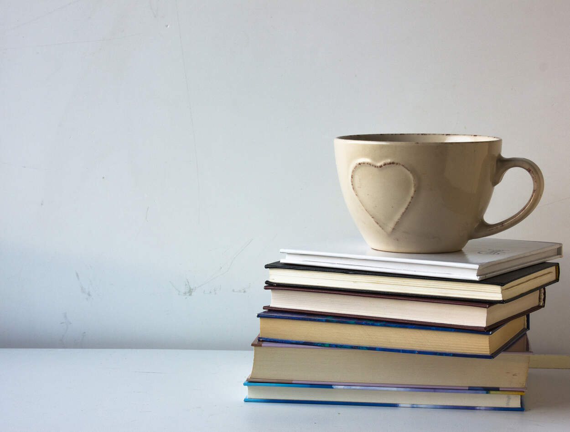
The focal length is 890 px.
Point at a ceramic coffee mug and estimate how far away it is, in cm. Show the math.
Position in the image: (425, 189)
Edges: (341, 185), (541, 192)
Apparent size = sqrt((541 - 341)**2 + (192 - 185)**2) = 200 px
Actual size ~ 14.2 cm
Distance = focal length * actual size / apparent size = 890 * 14.2 / 200 = 63.2 cm
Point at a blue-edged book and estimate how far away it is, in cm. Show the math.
Position in the image: (385, 397)
Edges: (248, 390), (521, 402)
Apparent size = sqrt((521 - 248)**2 + (402 - 390)**2) = 273 px
Actual size ~ 19.9 cm
Distance = focal length * actual size / apparent size = 890 * 19.9 / 273 = 64.9 cm
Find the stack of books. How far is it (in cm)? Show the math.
Position in the image: (401, 325)
Edges: (253, 343), (542, 306)
Apparent size = sqrt((542 - 253)**2 + (343 - 306)**2) = 291 px
Actual size ~ 21.0 cm
Distance = focal length * actual size / apparent size = 890 * 21.0 / 291 = 64.2 cm
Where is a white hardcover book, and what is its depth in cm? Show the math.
Position in the image: (430, 264)
Edges: (282, 260), (560, 255)
Apparent size = sqrt((560 - 282)**2 + (260 - 255)**2) = 278 px
Actual size ~ 19.9 cm
Distance = focal length * actual size / apparent size = 890 * 19.9 / 278 = 63.7 cm
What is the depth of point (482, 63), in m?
0.752
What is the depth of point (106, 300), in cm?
80.2
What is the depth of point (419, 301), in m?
0.614
